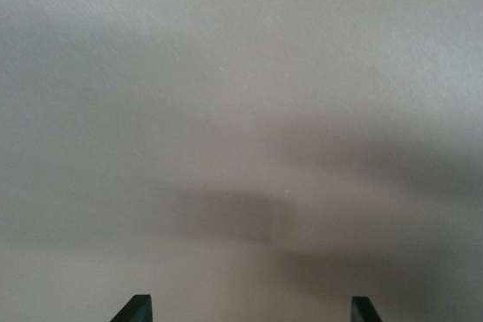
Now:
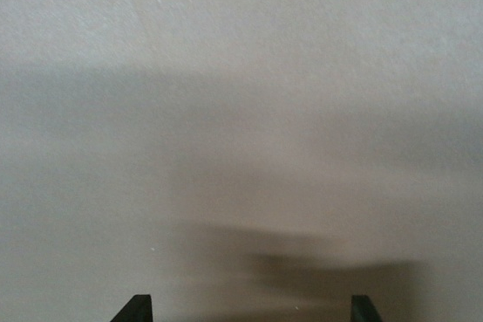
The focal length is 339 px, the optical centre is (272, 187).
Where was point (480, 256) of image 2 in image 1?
out of view
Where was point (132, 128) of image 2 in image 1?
[244, 269]
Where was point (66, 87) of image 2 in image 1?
[201, 236]
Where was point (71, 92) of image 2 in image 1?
[203, 239]
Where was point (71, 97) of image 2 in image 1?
[203, 243]
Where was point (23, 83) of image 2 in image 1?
[167, 229]
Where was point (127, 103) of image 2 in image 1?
[245, 252]
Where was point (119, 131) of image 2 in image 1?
[233, 269]
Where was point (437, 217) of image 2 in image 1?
out of view
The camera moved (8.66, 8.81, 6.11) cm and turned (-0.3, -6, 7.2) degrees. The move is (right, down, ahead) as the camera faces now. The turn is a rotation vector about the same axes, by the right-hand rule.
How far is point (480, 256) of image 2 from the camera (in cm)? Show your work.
In image 1: out of view, so can't triangulate
Estimated depth ≈ 19.4 cm
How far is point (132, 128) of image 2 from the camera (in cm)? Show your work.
In image 1: (244, 269)
Lens distortion: small
Without the rotation = (244, 269) rotated by (0.3, 6, -7.2) degrees = (290, 268)
Shift in x = 290 − 132 = 158 px
Pixels from centre = 290 − 272 = 18 px
Depth = (focal length × move right − pixels from centre × move ahead) ÷ shift = (339 × 8.66 − 18 × 6.11) ÷ 158 = (2935.74 − 109.98) ÷ 158 = 2825.76 ÷ 158 = 17.9 cm
